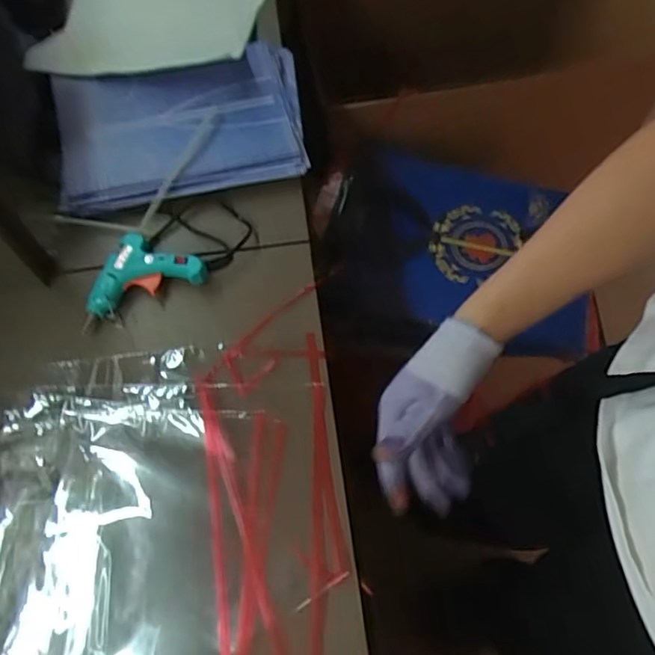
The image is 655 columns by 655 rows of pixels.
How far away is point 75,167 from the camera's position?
27.77 inches

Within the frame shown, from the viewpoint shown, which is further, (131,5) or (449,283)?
(131,5)

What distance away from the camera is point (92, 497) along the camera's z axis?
0.538 metres

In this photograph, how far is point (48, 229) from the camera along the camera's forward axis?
0.698 metres

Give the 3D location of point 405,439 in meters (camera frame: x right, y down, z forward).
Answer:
(0.058, 0.083, 0.416)

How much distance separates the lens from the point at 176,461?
543mm

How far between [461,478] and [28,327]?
19.22 inches

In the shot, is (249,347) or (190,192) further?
(190,192)

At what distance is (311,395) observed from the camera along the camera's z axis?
0.570m

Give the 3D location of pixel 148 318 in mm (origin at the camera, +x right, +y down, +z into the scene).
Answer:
(-203, -10, 639)

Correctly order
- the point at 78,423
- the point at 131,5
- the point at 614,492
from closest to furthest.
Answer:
the point at 614,492
the point at 78,423
the point at 131,5

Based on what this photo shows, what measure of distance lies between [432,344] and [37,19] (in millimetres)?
1018

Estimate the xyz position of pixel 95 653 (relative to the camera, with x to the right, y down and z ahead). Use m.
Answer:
(-0.197, 0.278, 0.479)

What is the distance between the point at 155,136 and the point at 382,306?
1.296 ft

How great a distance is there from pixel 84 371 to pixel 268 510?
0.249 metres

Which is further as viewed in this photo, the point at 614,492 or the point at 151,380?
the point at 151,380

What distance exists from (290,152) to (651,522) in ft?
1.875

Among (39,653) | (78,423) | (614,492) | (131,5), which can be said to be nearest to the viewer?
(614,492)

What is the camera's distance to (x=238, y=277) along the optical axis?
0.659 m

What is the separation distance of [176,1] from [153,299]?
2.446 feet

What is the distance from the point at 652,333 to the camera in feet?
1.373

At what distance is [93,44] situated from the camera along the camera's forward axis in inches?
35.40

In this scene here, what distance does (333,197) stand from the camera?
950 millimetres
